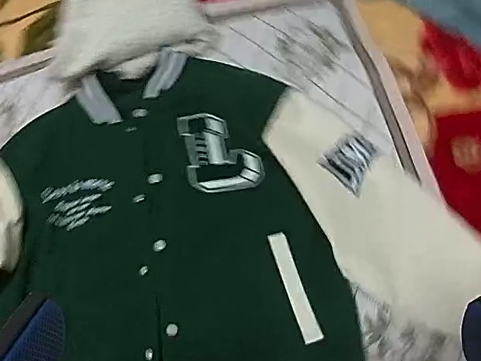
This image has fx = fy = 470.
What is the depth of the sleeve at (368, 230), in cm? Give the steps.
True size ≈ 18.0 cm
Endpoints: (338, 264), (414, 179)
Size in pixels = √((414 − 338)² + (264 − 179)²) = 114 px
Distance from the camera = focal length × true size ÷ size in pixels = 470 × 18.0 ÷ 114 = 74.2 cm
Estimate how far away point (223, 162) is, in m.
0.774
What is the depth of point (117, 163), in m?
0.785
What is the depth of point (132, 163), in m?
0.783
